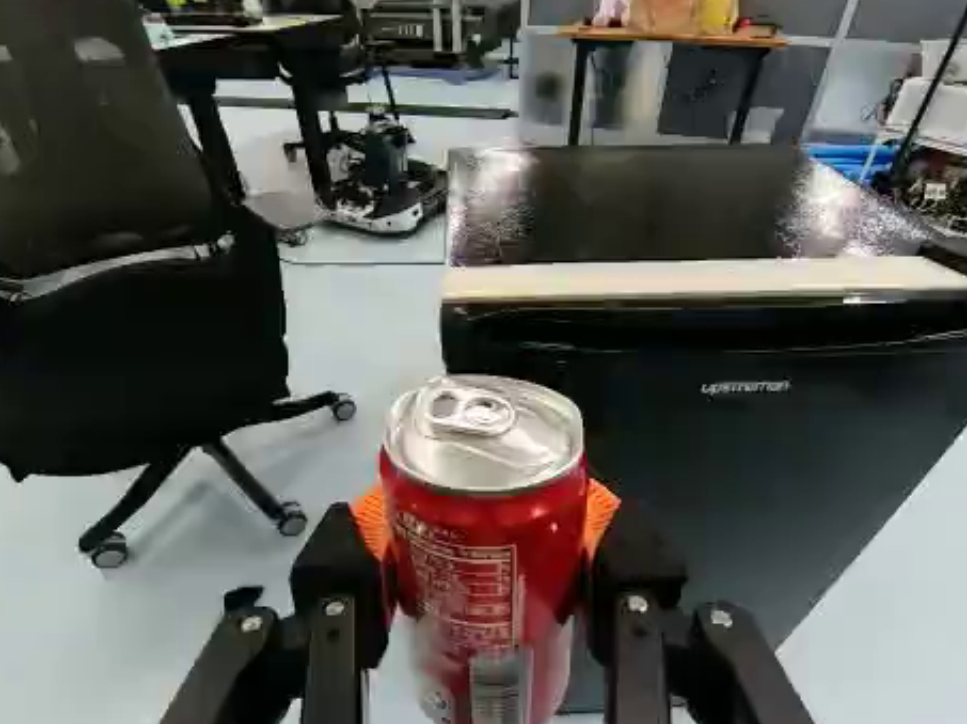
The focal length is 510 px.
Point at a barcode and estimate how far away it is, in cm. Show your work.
Pixel: (498, 673)
Opposite edges: (470, 694), (528, 694)
Span in pixels = 528 - 470 = 58 px
Physical span ≈ 1.7 cm
Distance = focal length * physical span / span in pixels = 510 * 1.7 / 58 = 14.9 cm
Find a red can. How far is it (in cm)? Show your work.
Pixel: (494, 569)
Opposite edges: (395, 559), (581, 559)
Span in pixels = 581 - 395 = 186 px
Physical span ≈ 4.9 cm
Distance = focal length * physical span / span in pixels = 510 * 4.9 / 186 = 13.4 cm
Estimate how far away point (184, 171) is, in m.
0.865
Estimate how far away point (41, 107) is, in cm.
73.2
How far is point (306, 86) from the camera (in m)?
2.176
